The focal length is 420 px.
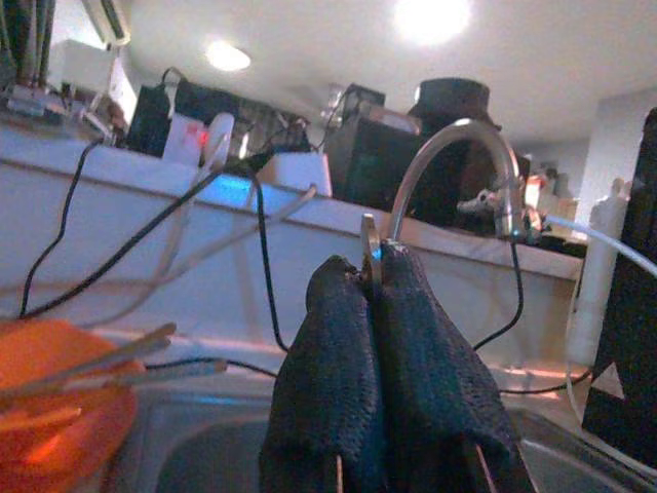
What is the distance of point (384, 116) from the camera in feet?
2.099

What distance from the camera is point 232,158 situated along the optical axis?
479 millimetres

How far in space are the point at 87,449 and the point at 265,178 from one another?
30.8cm

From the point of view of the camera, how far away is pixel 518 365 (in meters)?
0.665

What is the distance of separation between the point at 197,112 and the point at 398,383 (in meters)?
0.504

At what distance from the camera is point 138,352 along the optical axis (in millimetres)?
359

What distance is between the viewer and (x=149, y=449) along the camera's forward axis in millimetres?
328

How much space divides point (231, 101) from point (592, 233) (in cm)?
43.2

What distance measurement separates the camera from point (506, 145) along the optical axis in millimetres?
374

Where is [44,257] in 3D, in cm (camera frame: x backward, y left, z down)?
(-39.4, 27.2, 0.5)

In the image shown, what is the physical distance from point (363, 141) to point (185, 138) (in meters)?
0.266

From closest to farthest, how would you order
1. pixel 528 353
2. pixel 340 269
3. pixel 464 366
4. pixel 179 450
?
pixel 464 366 → pixel 340 269 → pixel 179 450 → pixel 528 353

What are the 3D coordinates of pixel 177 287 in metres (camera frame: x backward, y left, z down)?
(-0.463, 0.171, 0.039)

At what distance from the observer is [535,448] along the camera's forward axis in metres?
0.496

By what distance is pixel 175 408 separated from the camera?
395 mm

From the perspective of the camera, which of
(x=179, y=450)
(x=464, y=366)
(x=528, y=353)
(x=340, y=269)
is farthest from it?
(x=528, y=353)

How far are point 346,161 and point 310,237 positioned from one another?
0.188 m

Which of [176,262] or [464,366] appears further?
[176,262]

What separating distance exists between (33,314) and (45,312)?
0.026 metres

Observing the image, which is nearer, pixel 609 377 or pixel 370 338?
pixel 370 338

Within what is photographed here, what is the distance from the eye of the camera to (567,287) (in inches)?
26.23

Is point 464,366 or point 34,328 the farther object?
point 34,328

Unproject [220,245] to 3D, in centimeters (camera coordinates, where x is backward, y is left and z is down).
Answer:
(-47.9, 12.7, -0.7)
